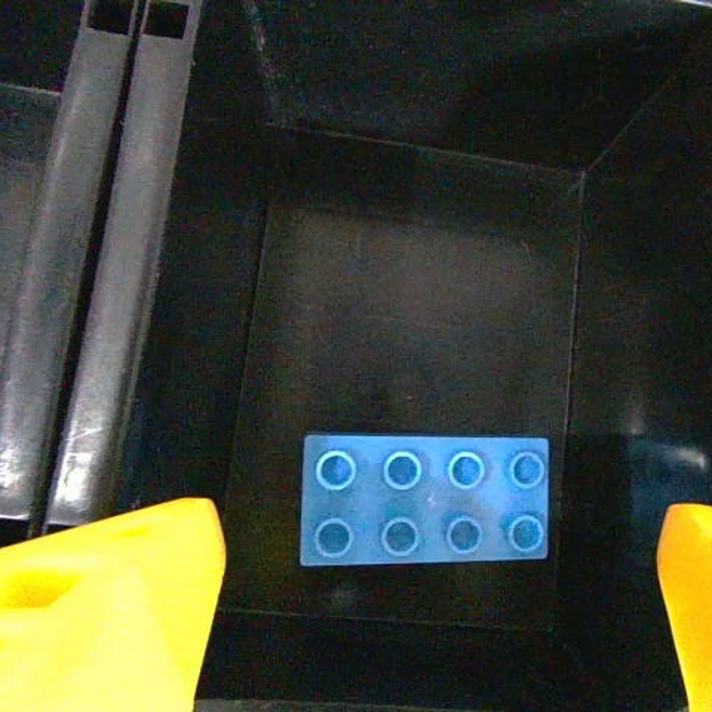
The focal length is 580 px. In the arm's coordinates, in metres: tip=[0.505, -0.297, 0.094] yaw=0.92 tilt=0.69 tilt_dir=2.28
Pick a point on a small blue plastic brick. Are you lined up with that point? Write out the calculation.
Small blue plastic brick: pixel (386, 497)
Where the gripper would land if it went straight down: (406, 502)
Error right in the picture ≈ -0.006 m
Error up in the picture ≈ 0.001 m
Picture right, in the arm's axes = (cos(yaw), sin(yaw)) = (cos(0.92), sin(0.92)) = (0.606, 0.796)
Picture up, in the arm's axes = (-sin(yaw), cos(yaw)) = (-0.796, 0.606)
Move = error right × picture right + error up × picture up = -0.006 × (0.606, 0.796) + 0.001 × (-0.796, 0.606) = (-0.004, -0.004) m
New position = tip + move = (0.505, -0.297) + (-0.004, -0.004) = (0.501, -0.301) m
Length of the move = √((-0.004)² + (-0.004)²) = 0.006 m
Lined up (within 0.02 m)? 0.006 < 0.02, so yes
